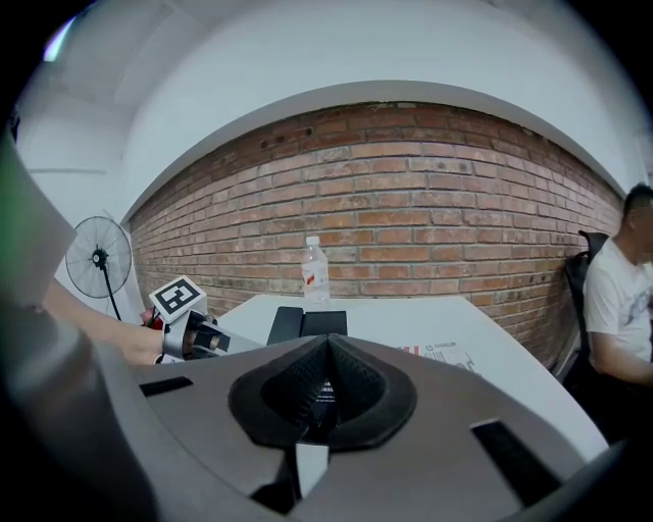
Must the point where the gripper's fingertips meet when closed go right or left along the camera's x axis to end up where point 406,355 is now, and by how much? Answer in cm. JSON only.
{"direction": "right", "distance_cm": 5.3}

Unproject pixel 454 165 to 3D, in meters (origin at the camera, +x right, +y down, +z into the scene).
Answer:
(0.431, -0.321, 0.388)

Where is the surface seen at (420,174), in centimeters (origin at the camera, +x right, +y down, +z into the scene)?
(30.6, -28.0, 42.5)

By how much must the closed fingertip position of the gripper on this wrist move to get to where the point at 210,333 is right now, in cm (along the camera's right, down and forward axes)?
(-14.1, 4.1, 5.0)

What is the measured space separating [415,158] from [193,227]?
1100mm

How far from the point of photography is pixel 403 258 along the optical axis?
1.581ft

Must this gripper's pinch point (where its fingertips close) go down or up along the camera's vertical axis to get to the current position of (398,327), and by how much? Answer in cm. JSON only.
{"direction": "down", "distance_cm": 11.5}

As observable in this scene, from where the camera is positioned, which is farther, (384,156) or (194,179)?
(194,179)

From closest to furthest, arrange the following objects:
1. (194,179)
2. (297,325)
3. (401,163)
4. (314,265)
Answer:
(297,325) < (314,265) < (401,163) < (194,179)

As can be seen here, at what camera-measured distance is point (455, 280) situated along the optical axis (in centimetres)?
44.8

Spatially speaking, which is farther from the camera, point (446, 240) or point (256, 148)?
point (256, 148)

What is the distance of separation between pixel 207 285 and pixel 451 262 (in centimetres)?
114.5

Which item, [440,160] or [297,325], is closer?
[297,325]

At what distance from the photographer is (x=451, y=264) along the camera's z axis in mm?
445

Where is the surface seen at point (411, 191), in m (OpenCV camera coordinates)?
(0.272, -0.224, 0.442)

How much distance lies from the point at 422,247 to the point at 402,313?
0.226m

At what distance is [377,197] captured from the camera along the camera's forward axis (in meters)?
0.472

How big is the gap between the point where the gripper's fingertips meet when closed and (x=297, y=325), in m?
0.144

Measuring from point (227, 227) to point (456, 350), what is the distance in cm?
87.0

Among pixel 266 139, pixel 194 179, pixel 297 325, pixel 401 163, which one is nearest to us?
pixel 297 325

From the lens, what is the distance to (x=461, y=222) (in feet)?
1.365

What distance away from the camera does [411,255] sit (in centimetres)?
47.4

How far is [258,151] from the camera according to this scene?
1.762ft

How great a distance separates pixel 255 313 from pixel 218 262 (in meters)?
0.407

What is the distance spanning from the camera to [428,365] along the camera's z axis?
2.40 inches

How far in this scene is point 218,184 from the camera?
610mm

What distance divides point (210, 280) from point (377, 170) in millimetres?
938
